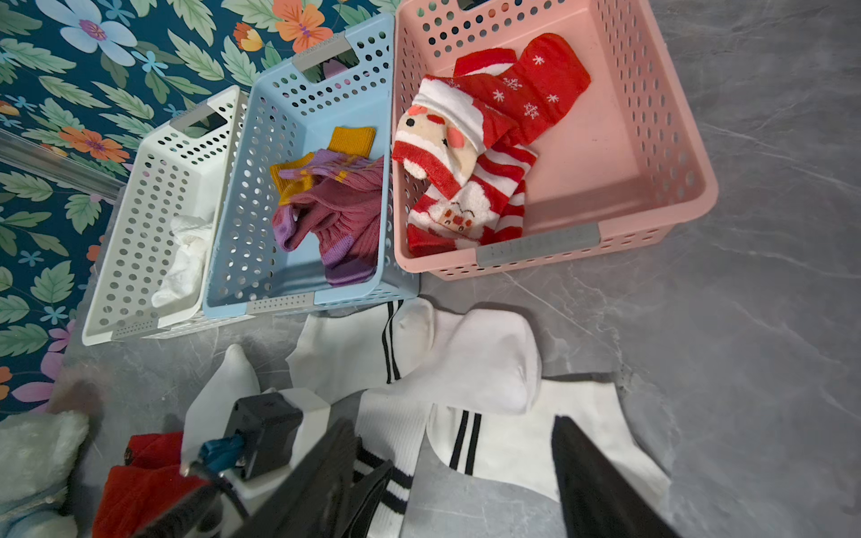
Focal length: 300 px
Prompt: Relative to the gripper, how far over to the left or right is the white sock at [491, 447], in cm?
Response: right by 3.8

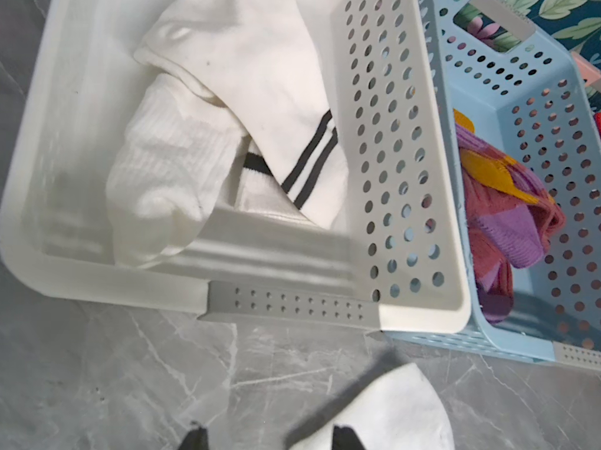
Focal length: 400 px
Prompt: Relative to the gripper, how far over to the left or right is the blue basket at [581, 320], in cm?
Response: right by 26.0

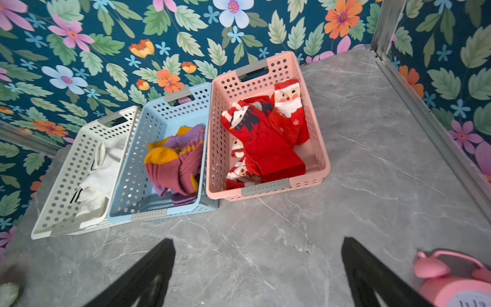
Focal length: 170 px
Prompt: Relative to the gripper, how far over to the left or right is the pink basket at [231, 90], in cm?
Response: left by 6.4

